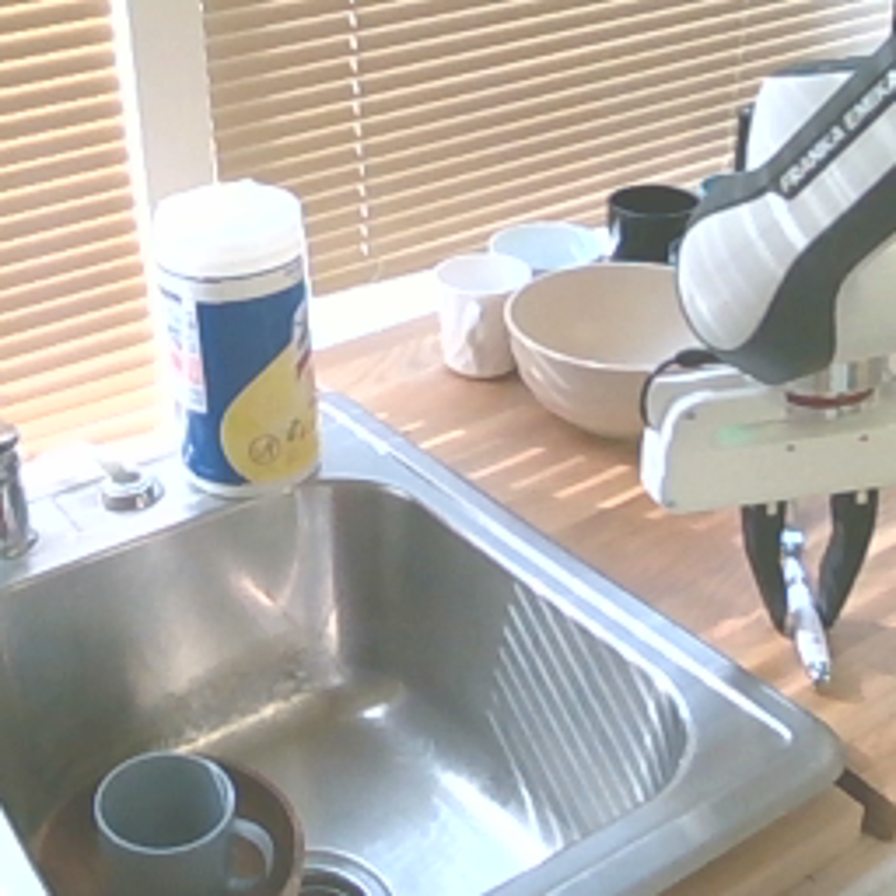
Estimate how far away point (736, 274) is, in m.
0.624
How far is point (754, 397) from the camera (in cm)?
77.6
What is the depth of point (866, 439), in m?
0.792
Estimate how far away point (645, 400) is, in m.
0.787
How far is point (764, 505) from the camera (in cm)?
80.9
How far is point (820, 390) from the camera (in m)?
0.752
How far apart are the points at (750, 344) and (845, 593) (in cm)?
29.0
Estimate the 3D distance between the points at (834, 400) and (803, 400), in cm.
1.7
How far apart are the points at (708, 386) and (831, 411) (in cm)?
6.7
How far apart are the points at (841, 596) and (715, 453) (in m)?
0.143
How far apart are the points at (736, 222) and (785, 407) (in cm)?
19.7
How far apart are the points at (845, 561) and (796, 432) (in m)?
0.102
